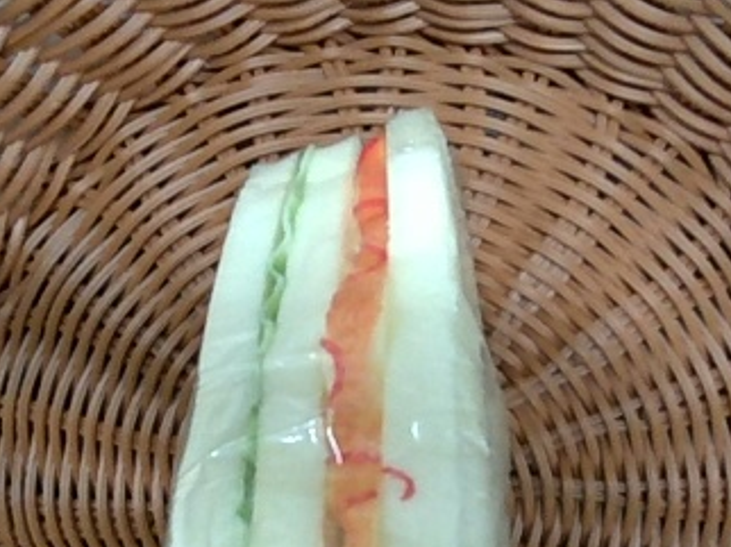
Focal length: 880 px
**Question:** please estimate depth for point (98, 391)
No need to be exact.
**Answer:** 23 cm

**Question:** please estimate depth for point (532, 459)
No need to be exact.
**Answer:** 21 cm

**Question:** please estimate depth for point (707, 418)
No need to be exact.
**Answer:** 21 cm

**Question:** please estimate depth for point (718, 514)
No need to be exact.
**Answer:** 21 cm

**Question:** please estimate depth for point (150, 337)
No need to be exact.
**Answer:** 22 cm

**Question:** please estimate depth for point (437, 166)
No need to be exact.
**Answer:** 18 cm

